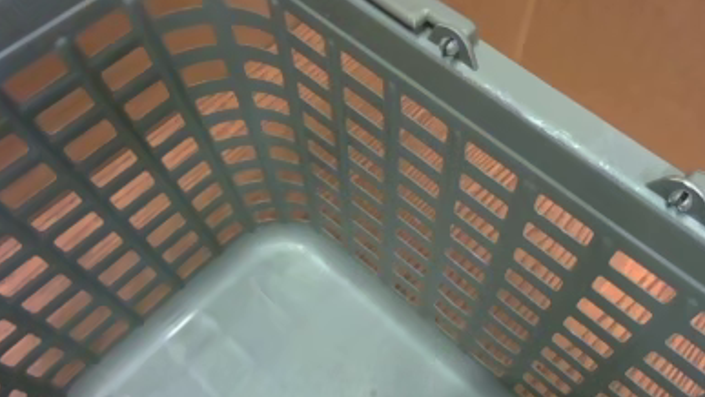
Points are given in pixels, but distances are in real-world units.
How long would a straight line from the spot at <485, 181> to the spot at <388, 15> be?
Around 0.081 m.
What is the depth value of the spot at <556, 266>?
Around 0.255 m.
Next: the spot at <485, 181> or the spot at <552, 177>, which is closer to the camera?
The spot at <552, 177>.
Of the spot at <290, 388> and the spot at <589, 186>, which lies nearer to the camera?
The spot at <589, 186>.
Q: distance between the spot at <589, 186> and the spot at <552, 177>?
Around 0.017 m.
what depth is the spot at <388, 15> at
Around 0.241 m.
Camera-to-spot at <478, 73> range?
Around 0.223 m.
